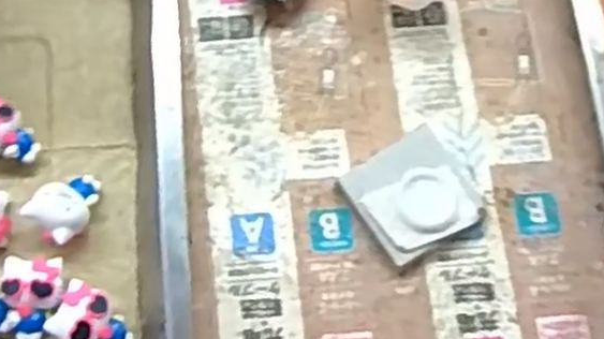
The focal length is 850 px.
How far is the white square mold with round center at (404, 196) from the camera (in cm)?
38.5
